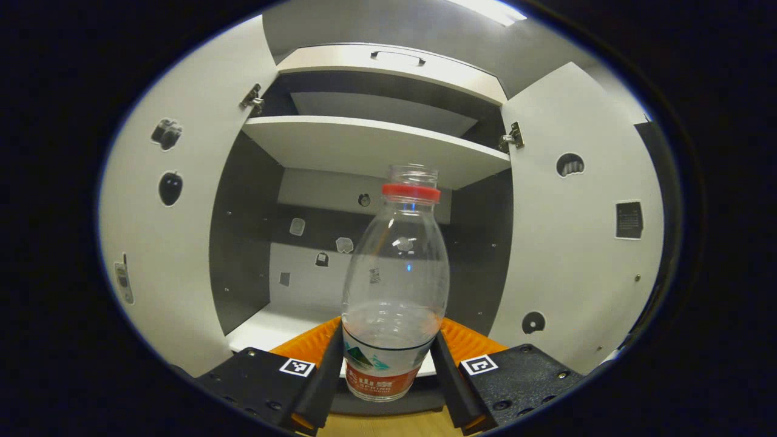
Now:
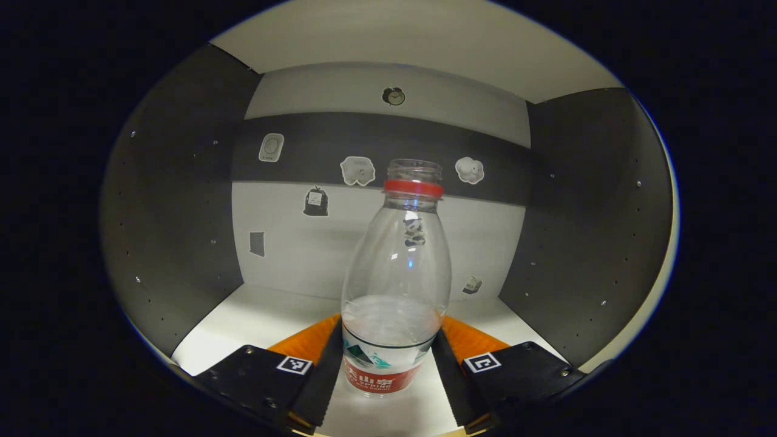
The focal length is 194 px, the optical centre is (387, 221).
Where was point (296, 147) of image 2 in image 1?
[311, 228]
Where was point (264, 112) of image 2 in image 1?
[290, 201]
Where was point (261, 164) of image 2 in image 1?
[290, 234]
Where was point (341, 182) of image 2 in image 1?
[336, 250]
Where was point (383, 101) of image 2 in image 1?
[358, 203]
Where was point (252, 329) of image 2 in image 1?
[282, 325]
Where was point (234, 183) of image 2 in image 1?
[272, 243]
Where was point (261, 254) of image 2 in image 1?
[286, 285]
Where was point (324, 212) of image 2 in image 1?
[326, 265]
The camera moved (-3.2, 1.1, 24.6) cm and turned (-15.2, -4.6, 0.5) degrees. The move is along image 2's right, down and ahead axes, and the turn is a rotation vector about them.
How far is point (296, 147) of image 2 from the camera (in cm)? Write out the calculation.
In image 1: (311, 228)
Lens distortion: too large to triangulate
Depth by eye ≈ 22.7 cm
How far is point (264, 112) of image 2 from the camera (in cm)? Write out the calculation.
In image 1: (290, 201)
Lens distortion: too large to triangulate
Depth by eye ≈ 20.5 cm
